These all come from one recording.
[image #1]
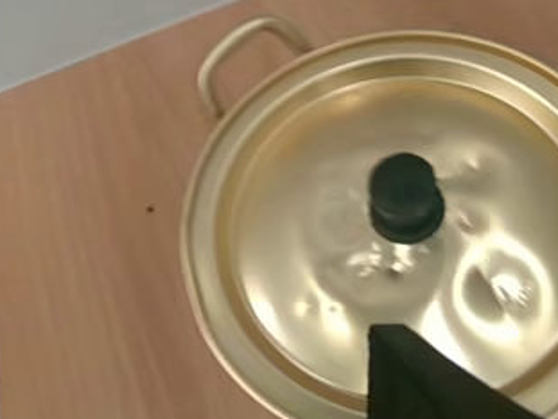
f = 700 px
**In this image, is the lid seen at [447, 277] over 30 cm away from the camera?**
No

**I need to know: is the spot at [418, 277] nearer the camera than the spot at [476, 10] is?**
Yes

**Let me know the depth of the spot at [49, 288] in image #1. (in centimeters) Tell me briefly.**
Looks like 35.8 cm.

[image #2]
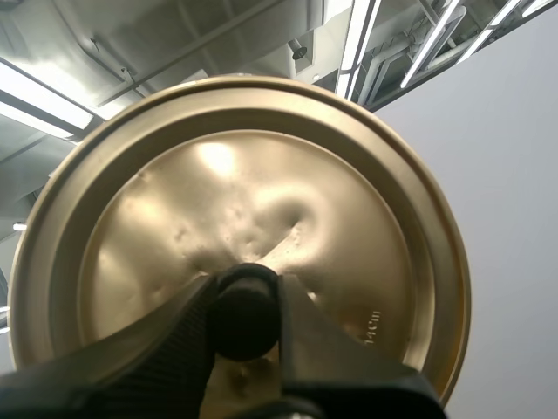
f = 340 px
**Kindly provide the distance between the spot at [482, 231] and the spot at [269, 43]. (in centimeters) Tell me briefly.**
They're about 217.6 cm apart.

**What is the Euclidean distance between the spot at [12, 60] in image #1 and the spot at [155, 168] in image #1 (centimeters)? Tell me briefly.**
Around 11.5 cm.

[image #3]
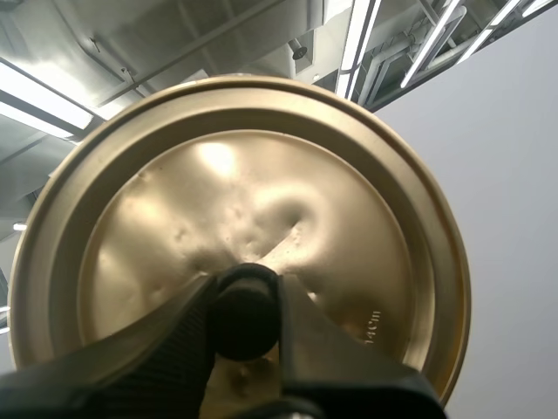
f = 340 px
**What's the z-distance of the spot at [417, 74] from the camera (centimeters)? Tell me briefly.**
Depth: 366.2 cm.

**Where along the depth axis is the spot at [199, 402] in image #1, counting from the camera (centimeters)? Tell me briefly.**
Roughly 32.0 cm.

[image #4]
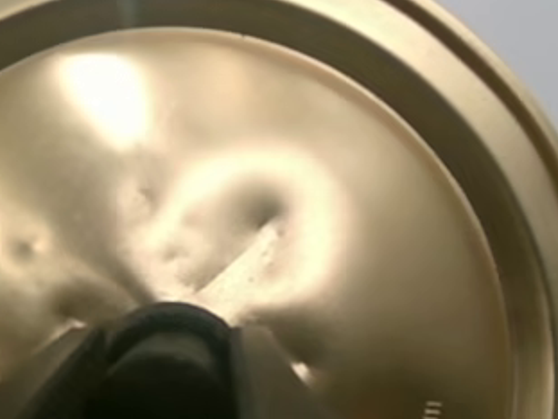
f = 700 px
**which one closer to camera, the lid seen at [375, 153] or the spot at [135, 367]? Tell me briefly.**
Looks like the spot at [135, 367].

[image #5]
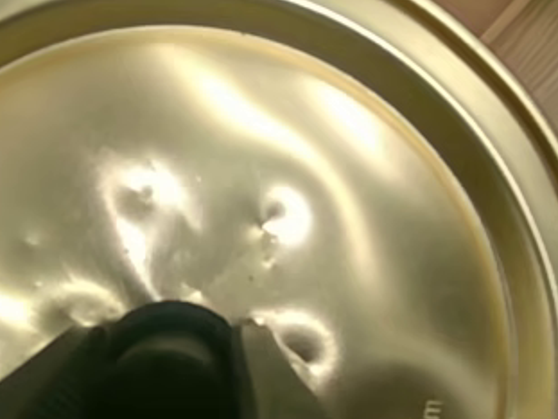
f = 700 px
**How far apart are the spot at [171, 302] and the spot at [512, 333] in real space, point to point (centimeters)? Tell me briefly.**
Straight line: 6.6 cm.

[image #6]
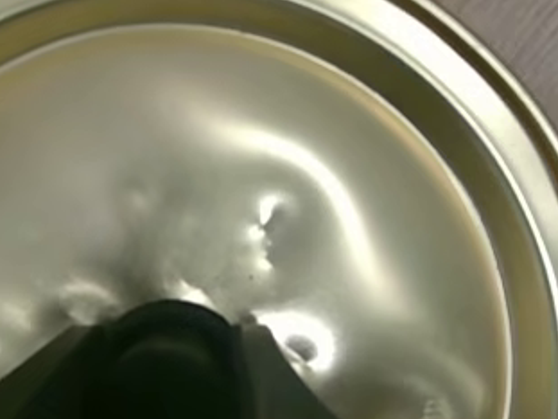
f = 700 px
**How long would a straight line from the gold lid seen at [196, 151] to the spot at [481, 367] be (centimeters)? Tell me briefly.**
Just about 7.1 cm.

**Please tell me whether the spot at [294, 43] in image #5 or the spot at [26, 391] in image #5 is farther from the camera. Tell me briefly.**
That's the spot at [294, 43] in image #5.

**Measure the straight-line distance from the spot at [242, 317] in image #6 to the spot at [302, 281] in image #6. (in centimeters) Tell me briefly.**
My estimate is 1.4 cm.

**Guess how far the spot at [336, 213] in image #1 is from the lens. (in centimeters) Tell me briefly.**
About 26.1 cm from the camera.

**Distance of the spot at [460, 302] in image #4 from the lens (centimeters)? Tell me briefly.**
The spot at [460, 302] in image #4 sits about 13.5 cm away.

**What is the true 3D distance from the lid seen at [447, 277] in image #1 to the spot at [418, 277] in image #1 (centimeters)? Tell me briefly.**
Best guess: 1.0 cm.

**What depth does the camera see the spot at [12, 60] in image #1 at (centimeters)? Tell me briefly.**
Estimated at 40.2 cm.

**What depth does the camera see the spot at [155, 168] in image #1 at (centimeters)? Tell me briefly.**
The spot at [155, 168] in image #1 sits about 37.5 cm away.

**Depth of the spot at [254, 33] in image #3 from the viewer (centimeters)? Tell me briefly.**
I'd estimate 222.2 cm.

